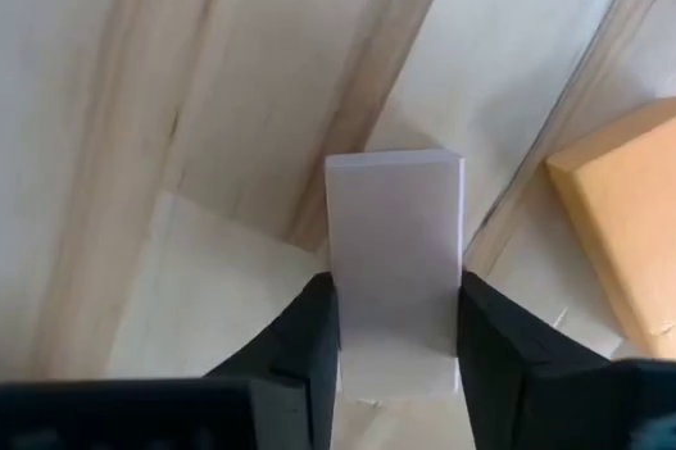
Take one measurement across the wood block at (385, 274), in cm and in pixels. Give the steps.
Physical span ≈ 2.9 cm
Opposite edges: (332, 274), (459, 274)
Apparent span = 459 - 332 = 127 px
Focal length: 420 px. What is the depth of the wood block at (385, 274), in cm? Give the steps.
Depth = focal length × physical span / apparent span = 420 × 2.9 / 127 = 9.6 cm
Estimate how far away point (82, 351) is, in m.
0.128
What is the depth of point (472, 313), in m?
0.084
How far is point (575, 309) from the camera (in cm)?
11.5
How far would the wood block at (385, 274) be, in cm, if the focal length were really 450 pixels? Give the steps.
Depth = focal length × physical span / apparent span = 450 × 2.9 / 127 = 10.3 cm
